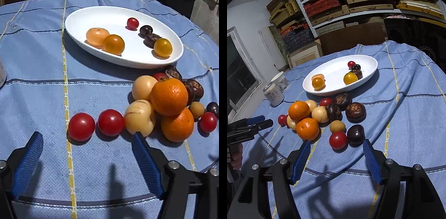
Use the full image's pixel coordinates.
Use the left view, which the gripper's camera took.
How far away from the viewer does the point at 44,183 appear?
0.138 meters

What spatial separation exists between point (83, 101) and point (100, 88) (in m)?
0.034

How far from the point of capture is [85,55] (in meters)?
0.259

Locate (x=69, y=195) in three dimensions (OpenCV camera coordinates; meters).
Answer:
(-0.038, 0.091, 0.137)

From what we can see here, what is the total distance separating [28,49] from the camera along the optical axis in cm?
24.6

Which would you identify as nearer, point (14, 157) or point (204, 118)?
point (14, 157)

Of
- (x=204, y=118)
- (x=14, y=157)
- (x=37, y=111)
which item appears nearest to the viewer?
(x=14, y=157)

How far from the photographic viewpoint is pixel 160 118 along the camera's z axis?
21.0 centimetres

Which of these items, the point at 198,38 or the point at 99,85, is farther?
the point at 198,38

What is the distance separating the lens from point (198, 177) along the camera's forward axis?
0.073 m

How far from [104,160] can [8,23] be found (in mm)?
415

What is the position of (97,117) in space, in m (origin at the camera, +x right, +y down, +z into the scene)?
(-0.015, 0.011, 0.195)

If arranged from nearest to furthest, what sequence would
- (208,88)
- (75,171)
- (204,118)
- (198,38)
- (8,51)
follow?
(75,171), (204,118), (8,51), (208,88), (198,38)

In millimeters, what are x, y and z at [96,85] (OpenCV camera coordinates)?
(-18, -35, 223)

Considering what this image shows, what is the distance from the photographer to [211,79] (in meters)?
0.273

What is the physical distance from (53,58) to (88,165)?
7.36 inches

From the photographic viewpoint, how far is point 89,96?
0.692 feet

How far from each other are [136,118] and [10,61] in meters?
0.232

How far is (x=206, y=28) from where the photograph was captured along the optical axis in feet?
4.175

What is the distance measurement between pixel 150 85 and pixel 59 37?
0.217m

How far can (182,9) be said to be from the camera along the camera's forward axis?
1.244 m

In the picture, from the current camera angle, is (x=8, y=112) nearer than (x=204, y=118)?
Yes

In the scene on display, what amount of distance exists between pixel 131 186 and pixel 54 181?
0.274 feet
